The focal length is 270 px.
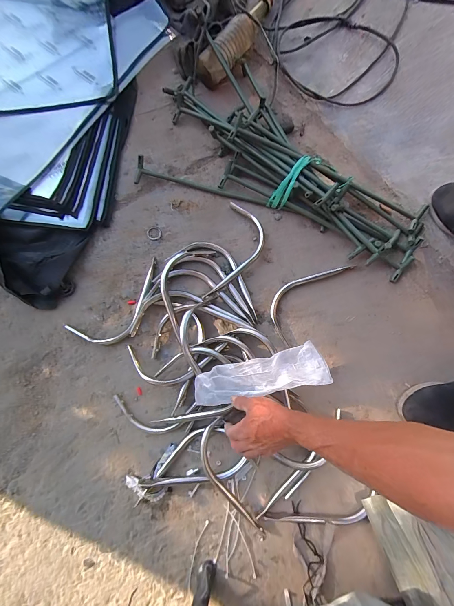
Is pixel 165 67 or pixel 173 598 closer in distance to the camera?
pixel 173 598

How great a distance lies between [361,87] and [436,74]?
166 millimetres

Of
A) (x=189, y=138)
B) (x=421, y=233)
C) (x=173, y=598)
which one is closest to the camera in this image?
(x=173, y=598)

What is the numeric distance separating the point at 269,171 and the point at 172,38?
0.53 metres

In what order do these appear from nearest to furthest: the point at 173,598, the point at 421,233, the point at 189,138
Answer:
the point at 173,598, the point at 421,233, the point at 189,138

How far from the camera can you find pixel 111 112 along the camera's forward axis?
0.75 metres

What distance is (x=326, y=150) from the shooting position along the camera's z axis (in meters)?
0.70

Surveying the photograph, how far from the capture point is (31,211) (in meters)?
0.68

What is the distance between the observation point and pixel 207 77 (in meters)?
0.72

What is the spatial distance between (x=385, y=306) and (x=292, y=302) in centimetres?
22.0

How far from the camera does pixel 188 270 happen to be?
634 mm

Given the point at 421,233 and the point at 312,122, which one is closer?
the point at 421,233

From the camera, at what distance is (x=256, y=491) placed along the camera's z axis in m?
0.56

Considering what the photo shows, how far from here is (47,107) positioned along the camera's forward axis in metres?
0.76

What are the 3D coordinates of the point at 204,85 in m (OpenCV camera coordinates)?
(-0.063, -0.612, 0.748)

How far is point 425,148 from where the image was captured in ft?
2.12

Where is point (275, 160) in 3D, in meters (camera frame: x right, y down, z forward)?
(0.121, -0.356, 0.662)

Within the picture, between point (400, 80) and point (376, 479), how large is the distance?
0.89 m

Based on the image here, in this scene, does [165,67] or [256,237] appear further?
[165,67]

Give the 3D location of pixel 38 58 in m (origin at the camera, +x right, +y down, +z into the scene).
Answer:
(-0.559, -0.724, 0.789)

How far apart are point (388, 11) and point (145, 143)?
711 mm

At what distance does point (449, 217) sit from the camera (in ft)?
1.91

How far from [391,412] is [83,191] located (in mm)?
913
